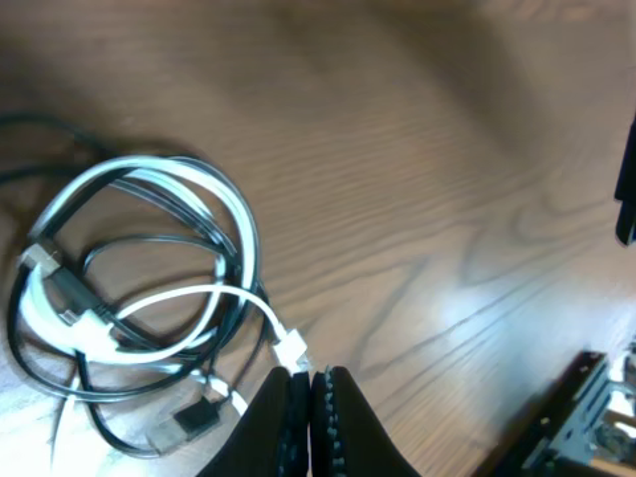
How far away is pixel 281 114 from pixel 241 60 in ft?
0.119

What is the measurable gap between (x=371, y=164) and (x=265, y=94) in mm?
91

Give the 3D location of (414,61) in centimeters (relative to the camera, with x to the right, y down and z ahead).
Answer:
(7.4, -13.6, 33.1)

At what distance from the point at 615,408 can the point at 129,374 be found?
1.812 ft

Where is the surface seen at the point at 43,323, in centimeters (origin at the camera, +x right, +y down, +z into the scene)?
(-11.1, 3.4, 17.0)

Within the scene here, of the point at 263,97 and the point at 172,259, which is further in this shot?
the point at 263,97

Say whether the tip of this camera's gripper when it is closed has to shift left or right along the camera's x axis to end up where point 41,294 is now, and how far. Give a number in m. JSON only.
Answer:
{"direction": "left", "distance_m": 0.108}

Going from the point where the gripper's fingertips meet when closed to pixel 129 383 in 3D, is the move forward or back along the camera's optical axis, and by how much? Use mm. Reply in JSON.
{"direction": "forward", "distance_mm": 96}

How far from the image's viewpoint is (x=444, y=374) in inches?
13.52

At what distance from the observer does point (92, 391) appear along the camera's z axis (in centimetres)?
18.0

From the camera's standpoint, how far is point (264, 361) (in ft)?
0.777

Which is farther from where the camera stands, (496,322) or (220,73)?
(496,322)

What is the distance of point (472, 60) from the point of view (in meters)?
0.384

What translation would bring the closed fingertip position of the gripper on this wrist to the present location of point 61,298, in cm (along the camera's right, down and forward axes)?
(-10.3, -0.9, 8.0)

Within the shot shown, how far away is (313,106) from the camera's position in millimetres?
265

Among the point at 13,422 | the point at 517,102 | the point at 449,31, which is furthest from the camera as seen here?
the point at 517,102

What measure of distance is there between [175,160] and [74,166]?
0.043 metres

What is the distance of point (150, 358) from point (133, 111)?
4.48 inches

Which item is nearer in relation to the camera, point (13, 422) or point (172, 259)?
point (13, 422)

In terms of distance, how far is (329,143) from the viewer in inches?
10.75

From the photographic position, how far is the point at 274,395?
77mm

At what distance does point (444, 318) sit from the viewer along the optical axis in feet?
1.135

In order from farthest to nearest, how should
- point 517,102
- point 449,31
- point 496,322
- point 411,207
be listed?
point 517,102
point 496,322
point 449,31
point 411,207

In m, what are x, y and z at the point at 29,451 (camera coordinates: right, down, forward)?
(-0.114, 0.084, 0.166)

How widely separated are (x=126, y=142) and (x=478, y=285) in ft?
1.004

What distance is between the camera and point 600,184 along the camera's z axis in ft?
1.909

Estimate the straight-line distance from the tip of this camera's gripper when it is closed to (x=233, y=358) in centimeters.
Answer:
13.9
